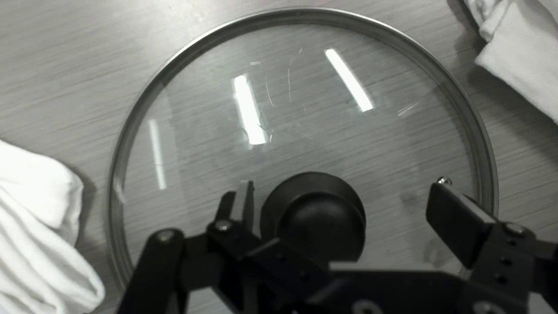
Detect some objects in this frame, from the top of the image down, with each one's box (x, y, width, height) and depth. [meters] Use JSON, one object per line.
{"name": "white cloth", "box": [464, 0, 94, 123], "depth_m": 0.185}
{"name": "glass pot lid", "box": [106, 8, 392, 279], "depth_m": 0.203}
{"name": "white cloth", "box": [0, 141, 105, 173], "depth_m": 0.177}

